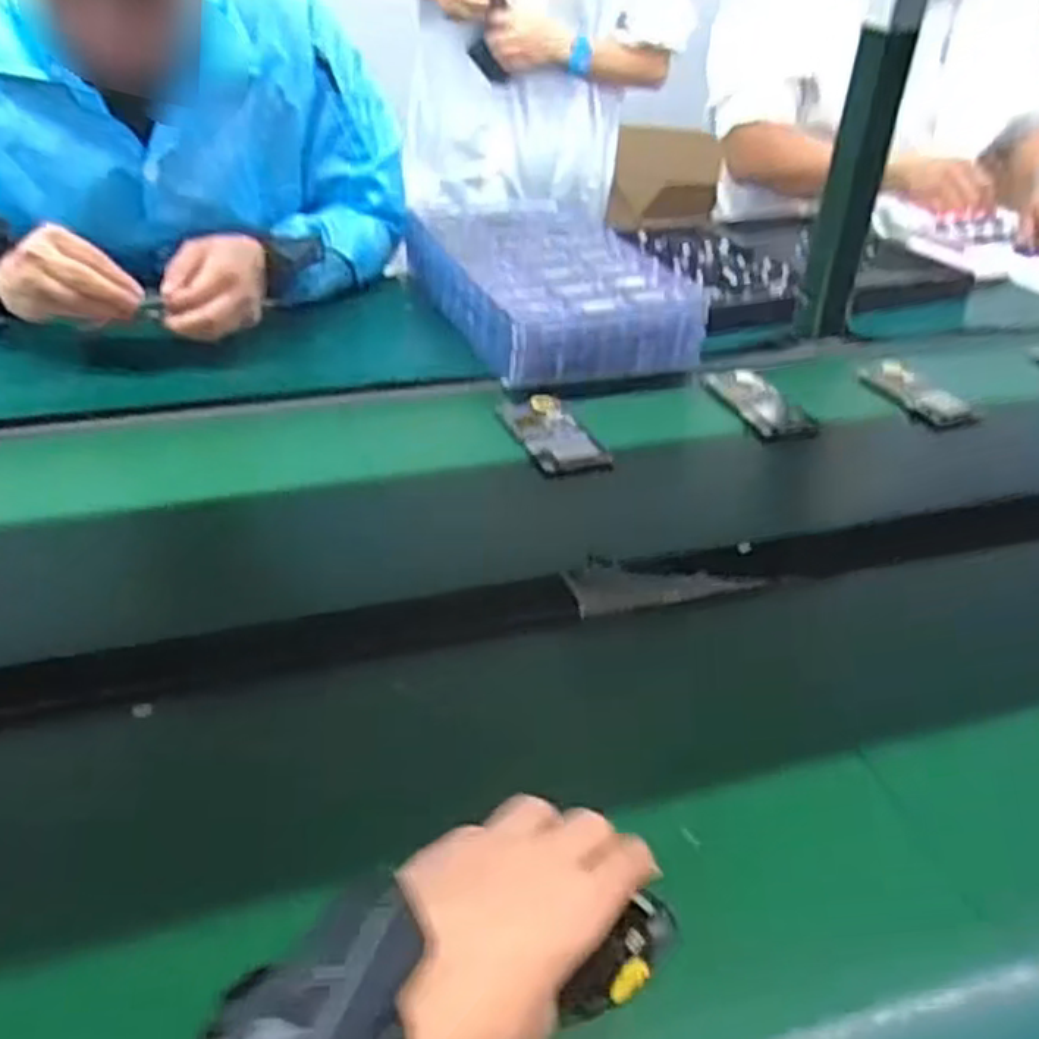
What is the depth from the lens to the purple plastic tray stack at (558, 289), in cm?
110.8
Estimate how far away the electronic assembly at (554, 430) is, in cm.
89.0
